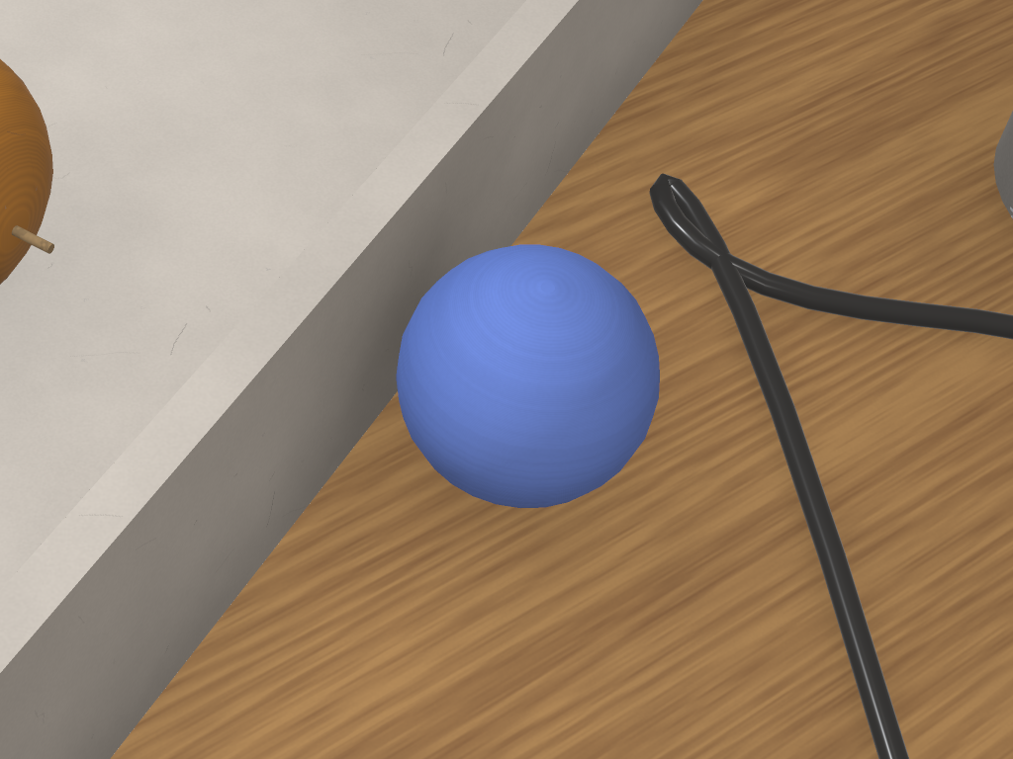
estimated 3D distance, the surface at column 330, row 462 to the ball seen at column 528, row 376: 0.063 m
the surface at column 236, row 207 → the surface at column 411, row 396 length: 0.103 m
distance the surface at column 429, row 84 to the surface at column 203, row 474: 0.204 m
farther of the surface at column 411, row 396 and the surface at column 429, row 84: the surface at column 429, row 84
